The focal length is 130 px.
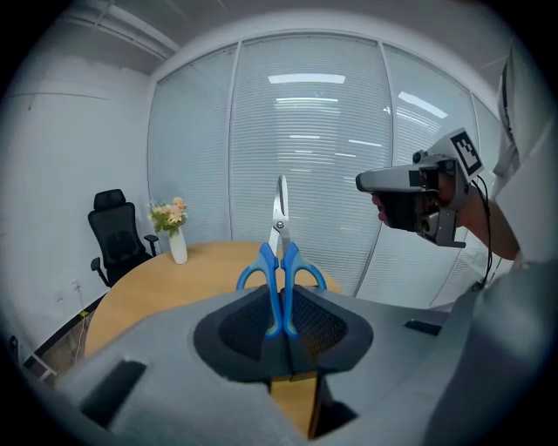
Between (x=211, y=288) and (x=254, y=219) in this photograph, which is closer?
(x=211, y=288)

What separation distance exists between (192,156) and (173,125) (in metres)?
0.433

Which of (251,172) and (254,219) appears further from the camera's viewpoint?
(254,219)

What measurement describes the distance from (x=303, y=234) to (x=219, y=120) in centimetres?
103.2

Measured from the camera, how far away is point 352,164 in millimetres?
710

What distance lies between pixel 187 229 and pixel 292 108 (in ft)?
4.301

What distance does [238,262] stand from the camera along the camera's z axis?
25.26 inches

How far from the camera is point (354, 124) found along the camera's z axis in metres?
0.633

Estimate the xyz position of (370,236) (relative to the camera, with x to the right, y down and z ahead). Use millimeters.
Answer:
(634, 98, 804)

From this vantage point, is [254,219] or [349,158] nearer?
[349,158]

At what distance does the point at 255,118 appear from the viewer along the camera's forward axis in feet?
2.401

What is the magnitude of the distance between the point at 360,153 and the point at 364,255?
0.700 meters

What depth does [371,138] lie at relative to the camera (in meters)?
0.635

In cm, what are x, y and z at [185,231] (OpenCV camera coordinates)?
(-90.9, 8.6, 110.9)

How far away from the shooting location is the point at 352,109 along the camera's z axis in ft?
1.981

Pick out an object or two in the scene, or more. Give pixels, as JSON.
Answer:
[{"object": "black office chair", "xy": [114, 235]}, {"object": "scissors", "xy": [282, 261]}]

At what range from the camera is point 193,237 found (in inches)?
43.71

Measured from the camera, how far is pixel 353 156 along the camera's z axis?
0.695 meters
